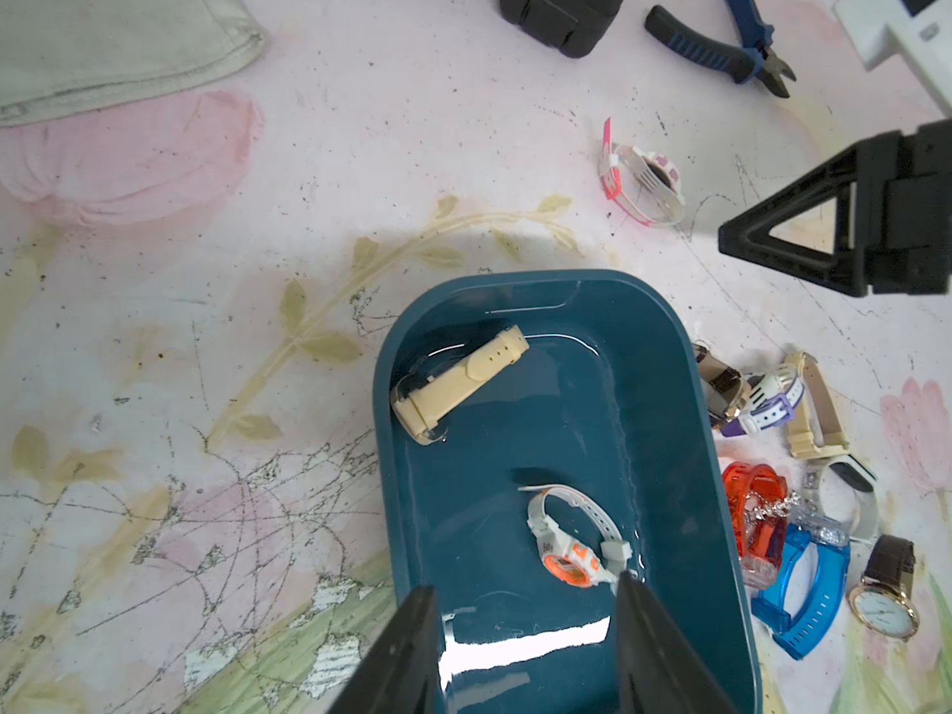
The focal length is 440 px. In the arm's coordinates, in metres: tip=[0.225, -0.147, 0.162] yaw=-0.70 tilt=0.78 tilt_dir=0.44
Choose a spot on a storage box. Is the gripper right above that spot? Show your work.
Storage box: pixel (556, 427)
Spot straight below the gripper: (423, 528)
Gap right in the image ≈ 0.076 m
Gap up in the image ≈ 0.051 m
Image right, in the arm's axes = (cos(yaw), sin(yaw)) = (cos(-0.70), sin(-0.70)) = (0.765, -0.644)
Image up, in the arm's axes = (-sin(yaw), cos(yaw)) = (0.644, 0.765)
Move = gap right × image right + gap up × image up = 0.076 × (0.765, -0.644) + 0.051 × (0.644, 0.765) = (0.091, -0.010) m
New position = tip + move = (0.225, -0.147) + (0.091, -0.010) = (0.316, -0.157) m
Length of the move = √(0.091² + (-0.010)²) = 0.092 m
Lined up (within 0.02 m)? 0.092 ≥ 0.02, so no
